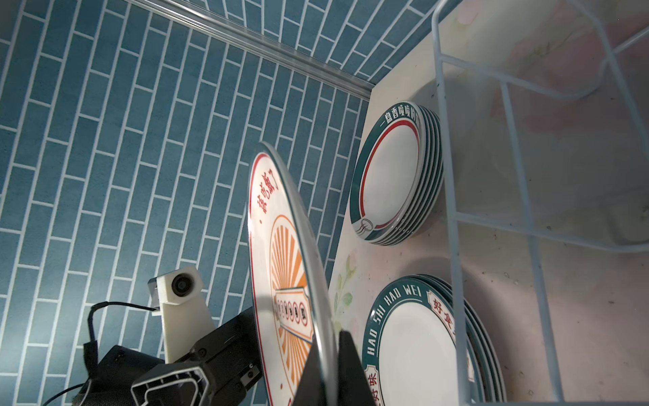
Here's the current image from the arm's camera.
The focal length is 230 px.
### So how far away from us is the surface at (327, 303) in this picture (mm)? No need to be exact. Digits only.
62

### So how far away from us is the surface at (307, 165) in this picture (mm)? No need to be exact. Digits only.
636

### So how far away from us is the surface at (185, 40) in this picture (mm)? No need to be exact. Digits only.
542

